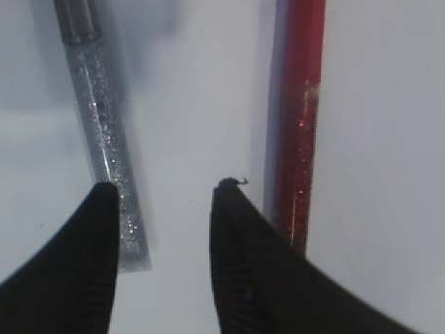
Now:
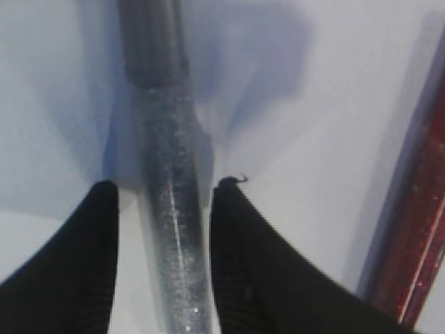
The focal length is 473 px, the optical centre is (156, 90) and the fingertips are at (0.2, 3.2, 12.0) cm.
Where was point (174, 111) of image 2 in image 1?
[93, 60]
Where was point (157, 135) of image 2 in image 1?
[82, 77]
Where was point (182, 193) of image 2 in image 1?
[107, 122]
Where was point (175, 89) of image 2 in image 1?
[93, 44]
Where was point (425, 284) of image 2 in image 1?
[303, 194]
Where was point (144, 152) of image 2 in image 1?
[78, 94]
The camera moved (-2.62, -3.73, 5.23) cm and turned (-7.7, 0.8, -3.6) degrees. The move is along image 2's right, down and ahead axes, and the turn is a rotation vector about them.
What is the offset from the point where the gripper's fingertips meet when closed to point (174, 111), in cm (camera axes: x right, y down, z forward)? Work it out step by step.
In image 1: (93, 60)
Lens distortion: small
Corrected for the turn = (93, 60) rotated by (7.7, -0.8, 3.6) degrees = (89, -9)
Parallax in y = -9 − 111 = -120 px
Pixels from centre = -9 − 90 = -99 px
Depth = (focal length × move down − pixels from centre × move ahead) / parallax = (473 × (-3.73) − (-99) × 5.23) / (-120) = (-1764.29 − (-517.77)) / (-120) = -1246.52 / (-120) = 10.4 cm
Right of the camera = (x − centre x) × depth / focal length = (174 − 156) × 10.4 / 473 = 0.4 cm
Down from the camera = (y − centre y) × depth / focal length = (111 − 90) × 10.4 / 473 = 0.5 cm
From the fingertips = (right, down, depth) − fingertips = (0.4, 0.5, 10.4) − (0.2, 3.2, 12.0) = (0.2, -2.7, -1.6) cm
Would closing now pinch that exact spot? no
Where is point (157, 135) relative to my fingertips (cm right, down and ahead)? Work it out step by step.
In image 1: (82, 77)
Lens distortion: small
Corrected for the turn = (82, 77) rotated by (7.7, -0.8, 3.6) degrees = (77, 8)
Parallax in y = 8 − 135 = -127 px
Pixels from centre = 8 − 90 = -82 px
Depth = (focal length × move down − pixels from centre × move ahead) / parallax = (473 × (-3.73) − (-82) × 5.23) / (-127) = (-1764.29 − (-428.86)) / (-127) = -1335.43 / (-127) = 10.5 cm
Right of the camera = (x − centre x) × depth / focal length = (157 − 156) × 10.5 / 473 = 0.0 cm
Down from the camera = (y − centre y) × depth / focal length = (135 − 90) × 10.5 / 473 = 1.0 cm
From the fingertips = (right, down, depth) − fingertips = (0.0, 1.0, 10.5) − (0.2, 3.2, 12.0) = (-0.2, -2.2, -1.5) cm
Would closing now pinch that exact spot? no
